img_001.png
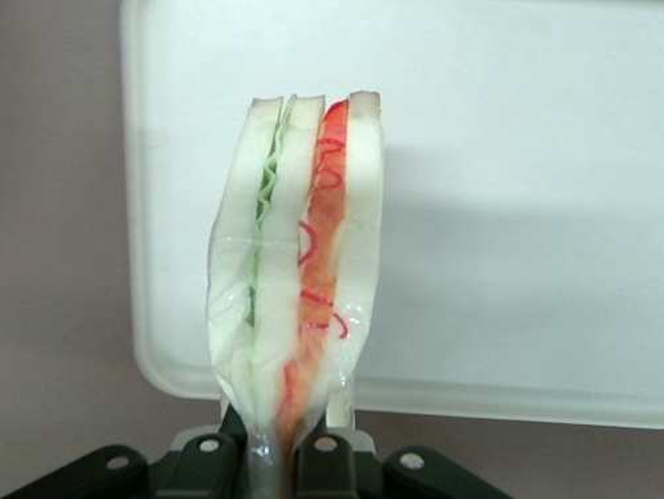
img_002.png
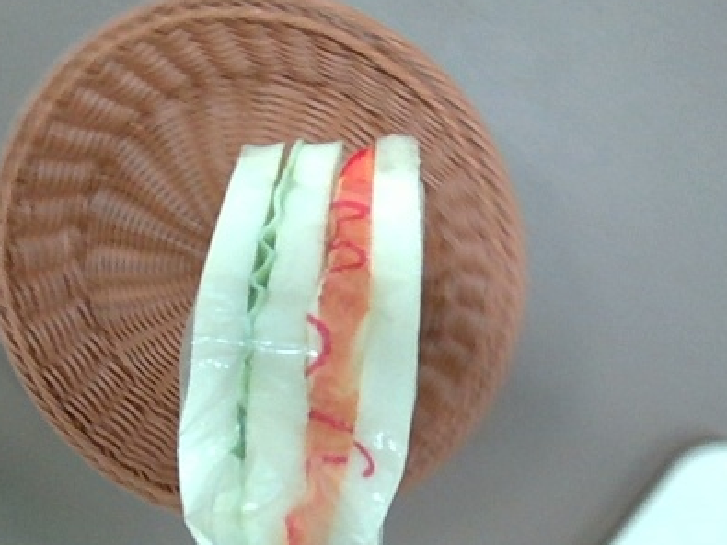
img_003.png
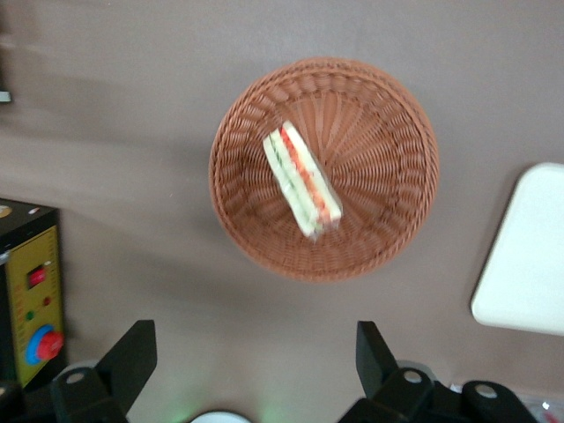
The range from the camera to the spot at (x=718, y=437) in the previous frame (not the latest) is 0.438m.
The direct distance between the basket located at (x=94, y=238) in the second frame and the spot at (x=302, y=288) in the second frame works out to 0.317m.
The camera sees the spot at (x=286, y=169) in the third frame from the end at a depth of 0.148m.
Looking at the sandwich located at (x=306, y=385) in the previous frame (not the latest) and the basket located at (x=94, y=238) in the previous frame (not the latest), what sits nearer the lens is the sandwich.
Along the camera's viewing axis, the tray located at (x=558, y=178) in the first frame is 0.308m out.
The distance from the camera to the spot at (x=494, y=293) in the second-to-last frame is 0.380m.
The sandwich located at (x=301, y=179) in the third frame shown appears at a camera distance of 0.402m.
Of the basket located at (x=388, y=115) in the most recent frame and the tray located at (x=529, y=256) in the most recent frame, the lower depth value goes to the basket.
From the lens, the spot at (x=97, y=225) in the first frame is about 0.324m away.
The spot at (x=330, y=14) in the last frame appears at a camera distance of 0.423m.
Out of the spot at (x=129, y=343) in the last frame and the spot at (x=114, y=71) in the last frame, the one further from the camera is the spot at (x=114, y=71) in the last frame.
